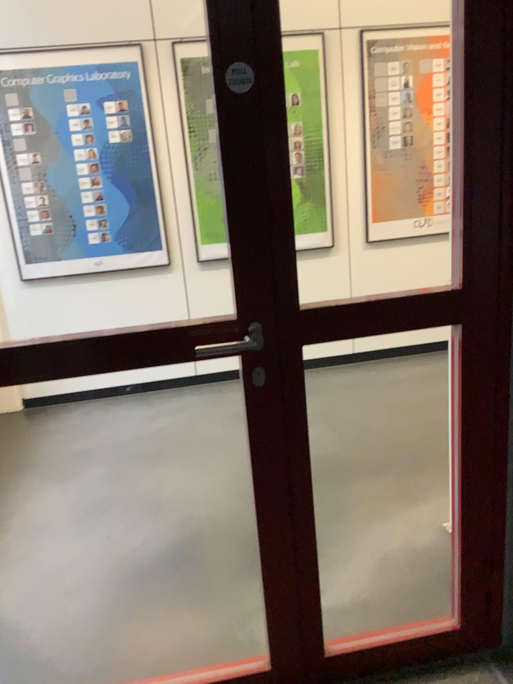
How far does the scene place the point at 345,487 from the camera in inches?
113

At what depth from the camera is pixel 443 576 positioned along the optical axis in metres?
2.16

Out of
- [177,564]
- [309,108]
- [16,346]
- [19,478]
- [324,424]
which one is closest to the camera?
[16,346]

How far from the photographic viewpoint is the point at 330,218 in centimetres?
417

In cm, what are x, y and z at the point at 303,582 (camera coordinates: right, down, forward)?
(13, 64, 167)

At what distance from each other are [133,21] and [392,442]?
277 cm

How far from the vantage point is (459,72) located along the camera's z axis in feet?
4.59

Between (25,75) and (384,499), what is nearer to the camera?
(384,499)

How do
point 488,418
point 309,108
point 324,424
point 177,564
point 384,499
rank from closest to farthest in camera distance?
point 488,418, point 177,564, point 384,499, point 324,424, point 309,108

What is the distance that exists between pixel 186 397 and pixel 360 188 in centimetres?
179

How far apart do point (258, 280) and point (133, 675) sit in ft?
4.26

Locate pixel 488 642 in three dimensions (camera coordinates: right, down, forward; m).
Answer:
(0.68, 0.87, 1.82)

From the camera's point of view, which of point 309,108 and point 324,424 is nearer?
point 324,424

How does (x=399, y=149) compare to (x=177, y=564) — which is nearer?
(x=177, y=564)

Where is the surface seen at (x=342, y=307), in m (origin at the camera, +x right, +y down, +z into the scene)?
(0.21, -0.08, 1.52)

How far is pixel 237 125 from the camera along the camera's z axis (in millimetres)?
1337

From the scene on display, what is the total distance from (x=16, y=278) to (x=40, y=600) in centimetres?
223

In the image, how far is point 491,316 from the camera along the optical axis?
158 centimetres

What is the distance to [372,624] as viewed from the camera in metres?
1.99

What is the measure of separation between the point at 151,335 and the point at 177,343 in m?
0.06

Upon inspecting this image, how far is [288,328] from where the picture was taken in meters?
1.50

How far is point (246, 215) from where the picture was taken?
1.39 metres

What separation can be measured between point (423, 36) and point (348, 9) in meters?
0.50
